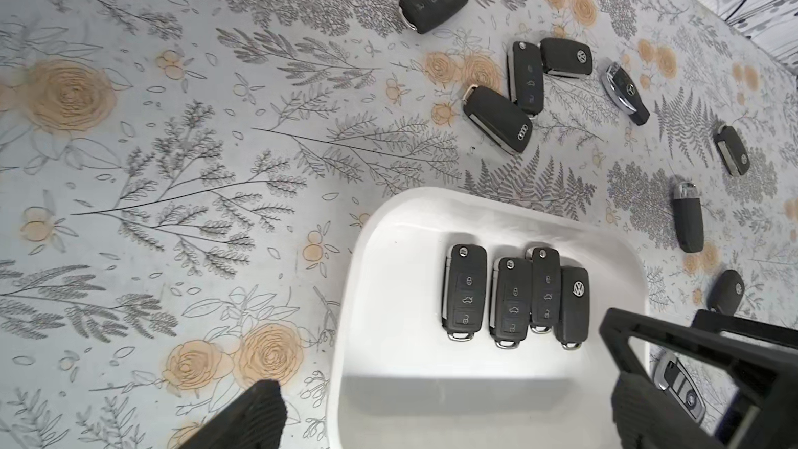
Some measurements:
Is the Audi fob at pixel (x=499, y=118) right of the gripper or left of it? right
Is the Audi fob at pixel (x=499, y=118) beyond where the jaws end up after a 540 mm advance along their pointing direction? no
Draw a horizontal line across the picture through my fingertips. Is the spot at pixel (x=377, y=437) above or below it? below
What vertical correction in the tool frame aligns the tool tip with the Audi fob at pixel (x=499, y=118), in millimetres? up by 9 mm
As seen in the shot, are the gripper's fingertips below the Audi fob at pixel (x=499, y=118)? yes
